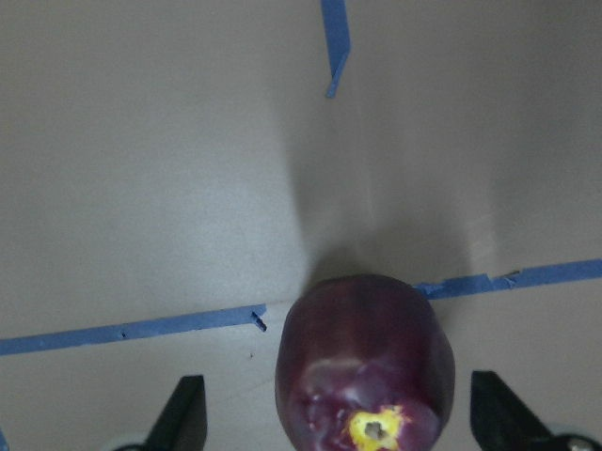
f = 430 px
Query: Which side of the fingers is the dark purple apple at [364, 366] on, and how far over in metres? Return JSON. Use signs: + is right.
Result: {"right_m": 0.009}
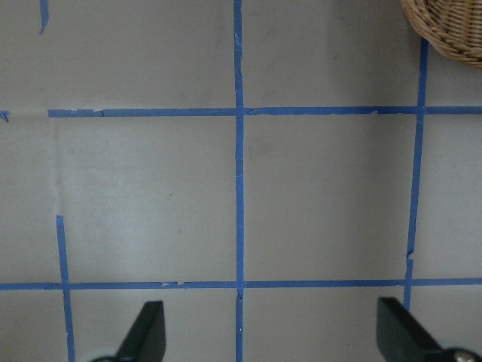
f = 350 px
Query: Which side of the fingers is the wicker basket at [449, 23] on, and how far over in metres? Return JSON. Use signs: + is right.
Result: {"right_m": 0.244}
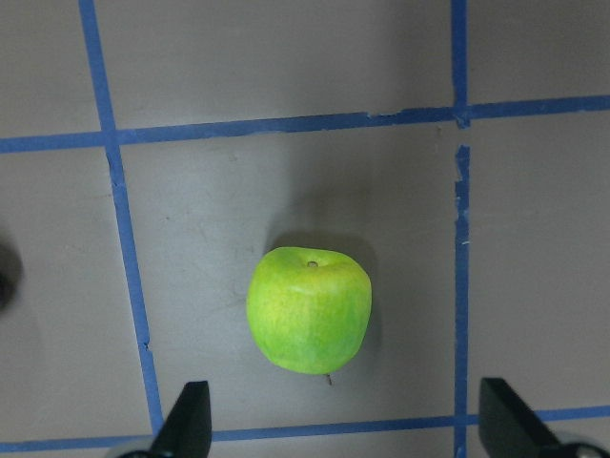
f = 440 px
Query: Which side of the fingers is the apple at [308, 307] on, and how far over in metres? Return JSON. Count right as positive.
Result: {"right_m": -0.012}
